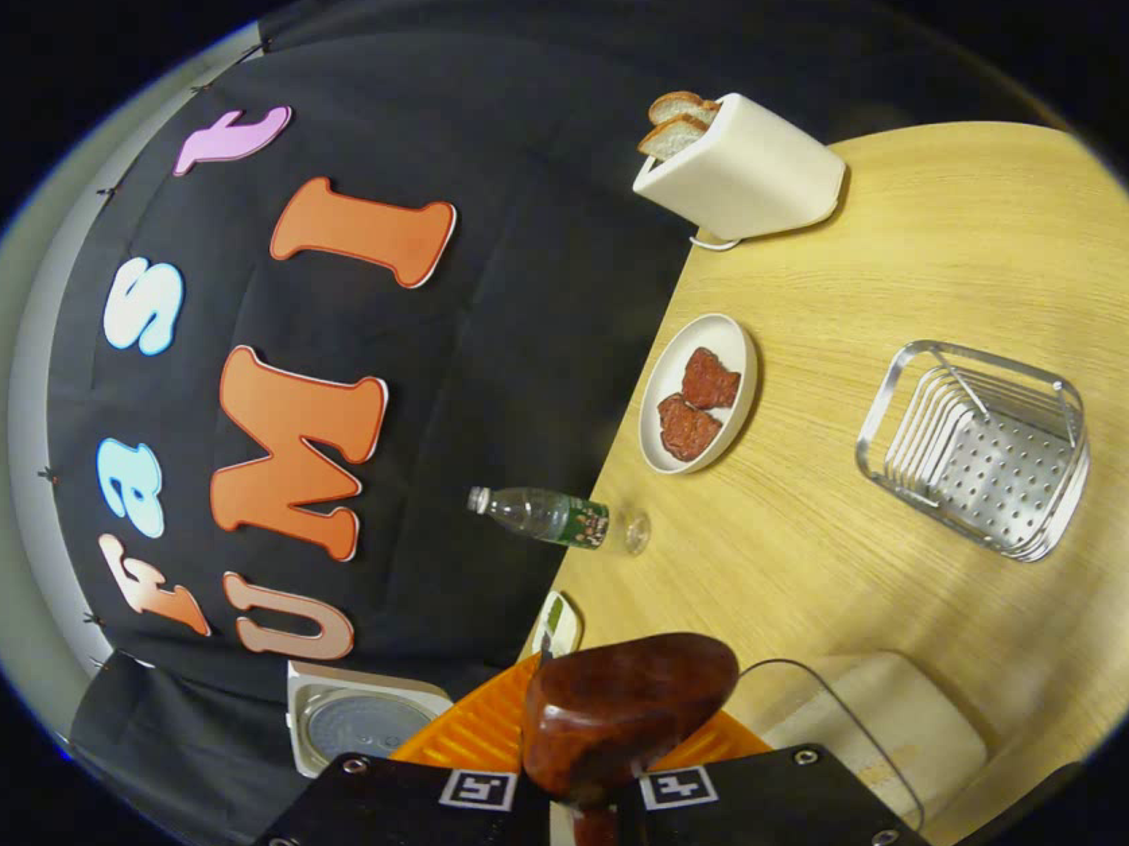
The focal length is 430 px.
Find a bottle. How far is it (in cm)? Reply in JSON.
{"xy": [549, 516], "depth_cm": 47.5}
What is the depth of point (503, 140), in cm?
49.7
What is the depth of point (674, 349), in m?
0.527
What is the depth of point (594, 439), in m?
0.728
